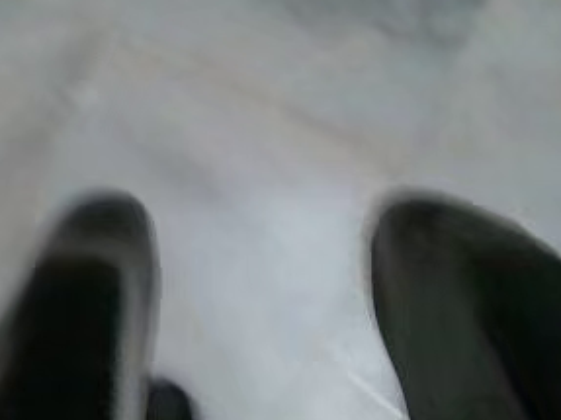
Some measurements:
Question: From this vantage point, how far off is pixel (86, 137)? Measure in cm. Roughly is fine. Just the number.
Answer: 64

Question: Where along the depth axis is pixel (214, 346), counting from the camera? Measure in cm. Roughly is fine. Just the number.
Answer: 62

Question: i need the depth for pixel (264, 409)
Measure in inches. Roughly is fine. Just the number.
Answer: 24

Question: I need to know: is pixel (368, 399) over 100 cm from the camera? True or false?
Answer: false

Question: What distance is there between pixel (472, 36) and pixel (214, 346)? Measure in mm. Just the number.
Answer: 338

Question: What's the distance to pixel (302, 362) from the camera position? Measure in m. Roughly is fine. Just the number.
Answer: 0.62

